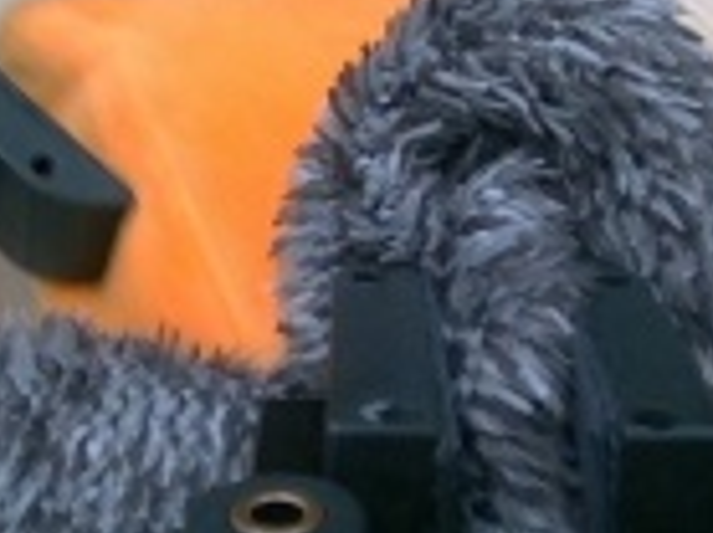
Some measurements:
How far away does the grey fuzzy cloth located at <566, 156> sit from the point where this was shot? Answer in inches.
4.0 in
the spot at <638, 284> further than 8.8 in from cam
No
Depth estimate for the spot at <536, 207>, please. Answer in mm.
98 mm
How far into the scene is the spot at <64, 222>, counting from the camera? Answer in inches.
4.8 in
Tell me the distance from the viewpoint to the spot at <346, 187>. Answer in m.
0.099 m
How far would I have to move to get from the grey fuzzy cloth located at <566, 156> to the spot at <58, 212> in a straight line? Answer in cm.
5.6 cm
